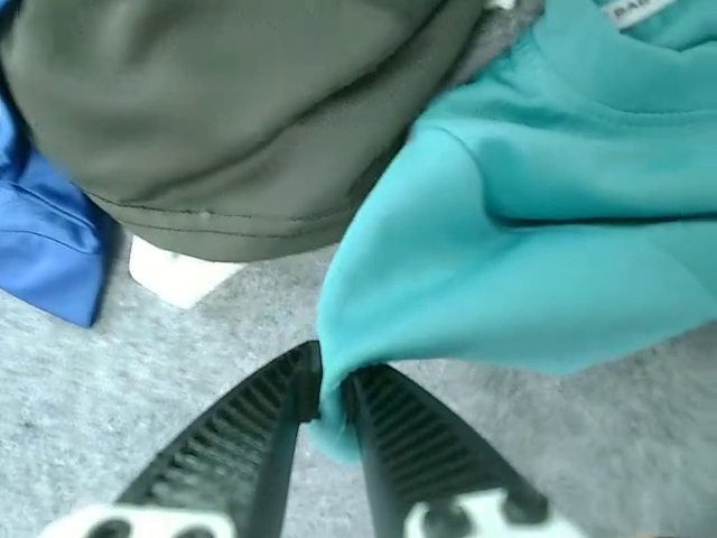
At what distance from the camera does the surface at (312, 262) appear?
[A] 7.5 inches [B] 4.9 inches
A
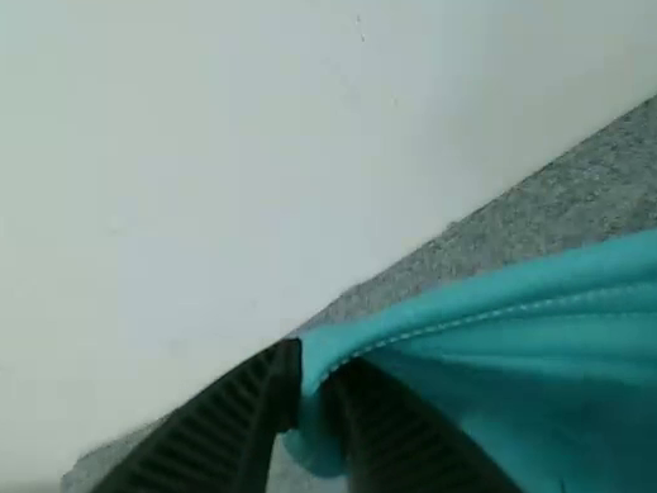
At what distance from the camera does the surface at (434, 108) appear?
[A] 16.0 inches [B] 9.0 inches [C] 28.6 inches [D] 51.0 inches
A
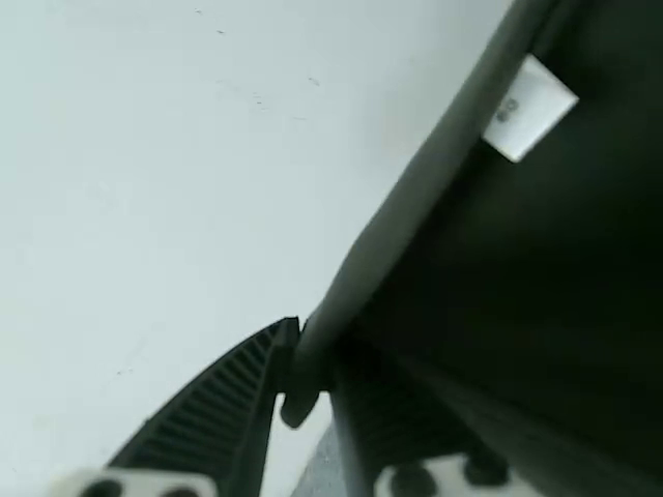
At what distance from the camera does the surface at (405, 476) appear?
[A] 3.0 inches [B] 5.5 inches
A
